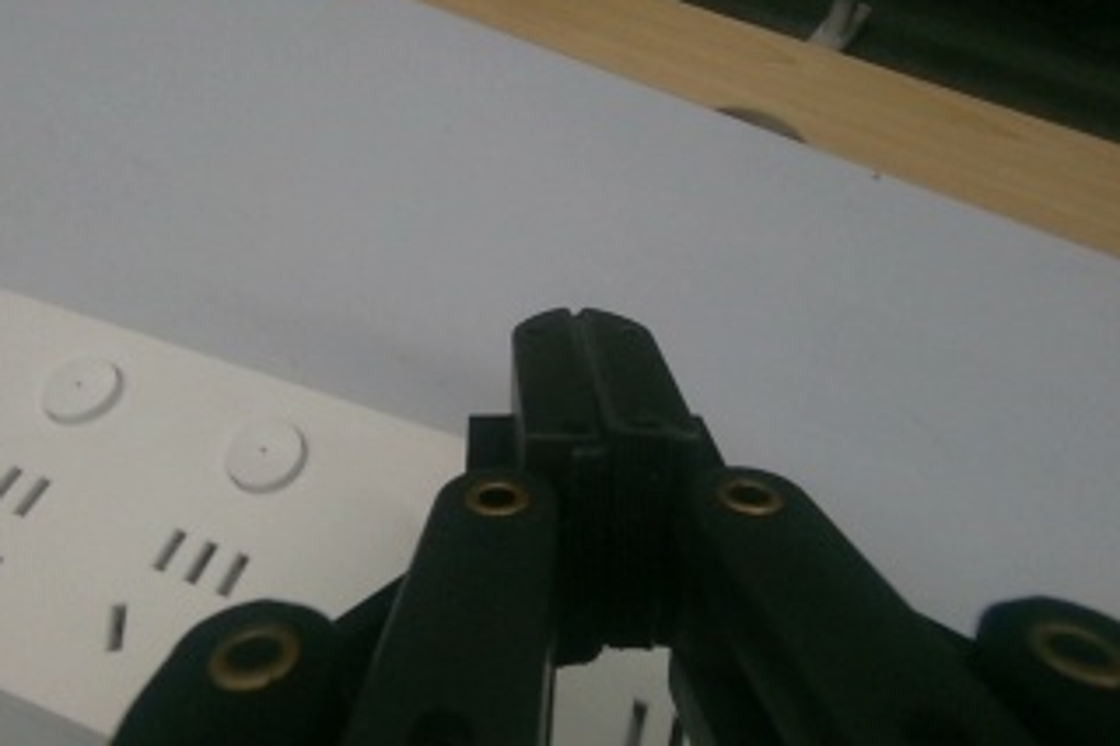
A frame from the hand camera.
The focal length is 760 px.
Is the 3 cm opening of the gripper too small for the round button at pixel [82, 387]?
No.
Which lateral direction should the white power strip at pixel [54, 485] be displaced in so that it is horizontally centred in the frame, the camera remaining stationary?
right
